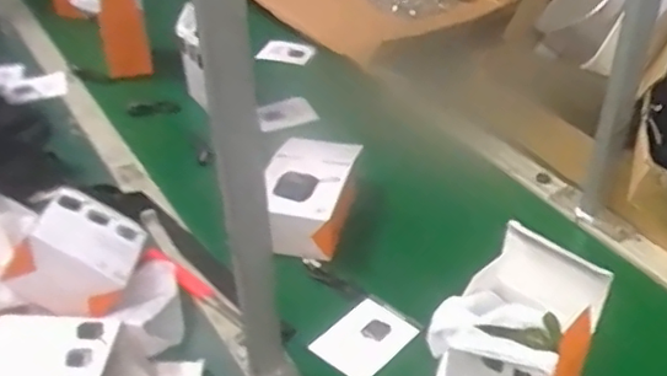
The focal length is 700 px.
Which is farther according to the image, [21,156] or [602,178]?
[21,156]

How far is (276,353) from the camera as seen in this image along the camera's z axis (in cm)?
63.1

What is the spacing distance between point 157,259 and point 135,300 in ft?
0.23

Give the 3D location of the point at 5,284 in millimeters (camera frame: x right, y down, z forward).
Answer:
(-285, 84, 619)

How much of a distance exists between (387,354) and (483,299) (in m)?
0.15

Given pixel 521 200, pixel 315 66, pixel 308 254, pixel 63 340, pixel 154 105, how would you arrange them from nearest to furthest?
pixel 63 340, pixel 308 254, pixel 521 200, pixel 154 105, pixel 315 66

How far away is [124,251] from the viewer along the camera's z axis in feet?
2.29

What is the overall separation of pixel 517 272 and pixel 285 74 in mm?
669

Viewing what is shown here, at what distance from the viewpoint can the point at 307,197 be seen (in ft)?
2.48

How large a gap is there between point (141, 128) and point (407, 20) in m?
0.52

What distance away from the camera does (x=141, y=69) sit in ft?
3.70

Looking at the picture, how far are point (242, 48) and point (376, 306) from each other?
1.066 ft

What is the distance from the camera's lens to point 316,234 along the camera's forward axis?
744mm

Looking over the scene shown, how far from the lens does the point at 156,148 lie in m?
1.03

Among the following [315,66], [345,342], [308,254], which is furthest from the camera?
[315,66]

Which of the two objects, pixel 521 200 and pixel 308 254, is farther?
pixel 521 200

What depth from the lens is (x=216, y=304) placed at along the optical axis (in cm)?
69.8

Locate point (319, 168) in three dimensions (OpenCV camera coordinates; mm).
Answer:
(-15, -21, 808)

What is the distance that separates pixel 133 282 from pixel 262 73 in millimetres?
566

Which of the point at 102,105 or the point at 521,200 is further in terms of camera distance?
the point at 102,105

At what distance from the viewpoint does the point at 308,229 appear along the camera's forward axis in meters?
0.74

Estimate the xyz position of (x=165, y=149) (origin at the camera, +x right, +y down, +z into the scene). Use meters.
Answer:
(-0.243, -0.055, 1.034)

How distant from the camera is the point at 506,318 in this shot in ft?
1.82
